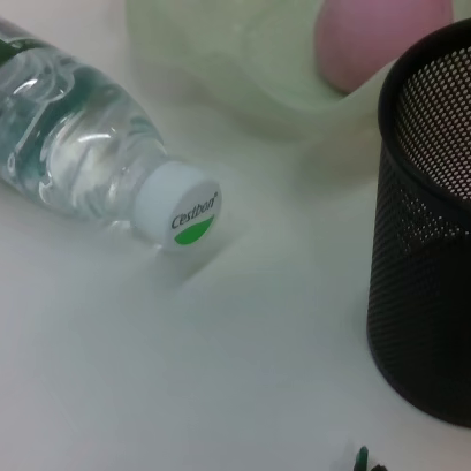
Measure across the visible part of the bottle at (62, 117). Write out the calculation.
Physical size ~ 5.6 cm
Edge pixels: (20, 193), (90, 67)
Apparent size = sqrt((90 - 20)**2 + (193 - 67)**2) = 144 px
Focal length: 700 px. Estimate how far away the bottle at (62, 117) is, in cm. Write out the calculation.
Distance = focal length * physical size / apparent size = 700 * 5.6 / 144 = 27.2 cm
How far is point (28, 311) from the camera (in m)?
0.275
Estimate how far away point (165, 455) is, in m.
0.235
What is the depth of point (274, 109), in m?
0.335
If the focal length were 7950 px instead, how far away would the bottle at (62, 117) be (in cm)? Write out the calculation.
Distance = focal length * physical size / apparent size = 7950 * 5.6 / 144 = 309.2 cm
